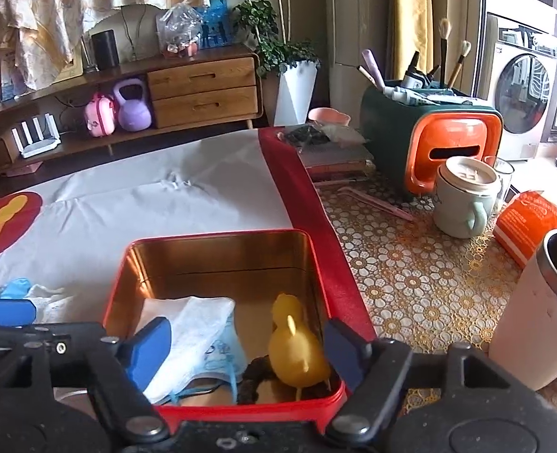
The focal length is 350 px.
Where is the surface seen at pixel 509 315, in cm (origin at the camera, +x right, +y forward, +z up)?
(20.5, 25.2, -7.4)

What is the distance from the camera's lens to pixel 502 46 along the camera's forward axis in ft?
4.322

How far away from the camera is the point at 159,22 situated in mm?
1538

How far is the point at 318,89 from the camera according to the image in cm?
186.3

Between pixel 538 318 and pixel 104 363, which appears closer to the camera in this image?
pixel 104 363

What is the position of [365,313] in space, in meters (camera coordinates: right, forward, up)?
(0.088, 0.339, -0.086)

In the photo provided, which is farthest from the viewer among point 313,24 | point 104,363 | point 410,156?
point 313,24

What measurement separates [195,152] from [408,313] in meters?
0.458

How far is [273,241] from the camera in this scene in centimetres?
35.6

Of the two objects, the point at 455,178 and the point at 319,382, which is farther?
the point at 455,178

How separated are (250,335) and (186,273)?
0.105 m

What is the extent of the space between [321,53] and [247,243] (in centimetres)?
167.8

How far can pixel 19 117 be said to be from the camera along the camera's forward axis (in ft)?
4.864

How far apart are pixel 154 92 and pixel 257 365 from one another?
5.126ft

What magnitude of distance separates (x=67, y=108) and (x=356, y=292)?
6.534ft

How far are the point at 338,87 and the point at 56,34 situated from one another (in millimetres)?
1516

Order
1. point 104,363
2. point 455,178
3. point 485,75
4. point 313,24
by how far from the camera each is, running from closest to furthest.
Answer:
point 104,363 < point 455,178 < point 485,75 < point 313,24

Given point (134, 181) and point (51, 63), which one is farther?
point (51, 63)

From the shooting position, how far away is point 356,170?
53.8 centimetres

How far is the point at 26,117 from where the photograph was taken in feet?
4.965

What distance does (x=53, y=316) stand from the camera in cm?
30.1

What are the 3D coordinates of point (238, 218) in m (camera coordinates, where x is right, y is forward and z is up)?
(-0.054, 0.473, 0.011)

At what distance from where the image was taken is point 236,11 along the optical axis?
160.2cm
